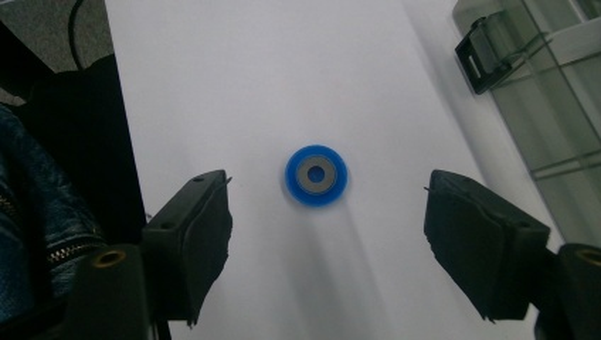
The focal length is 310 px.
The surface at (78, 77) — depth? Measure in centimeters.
29.1

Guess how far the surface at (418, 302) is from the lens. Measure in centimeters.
13.9

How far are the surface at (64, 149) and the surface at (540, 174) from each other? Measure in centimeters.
32.2

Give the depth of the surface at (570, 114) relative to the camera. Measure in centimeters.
11.3

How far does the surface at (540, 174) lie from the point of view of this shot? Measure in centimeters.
13.9

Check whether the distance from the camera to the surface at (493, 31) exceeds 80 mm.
Yes

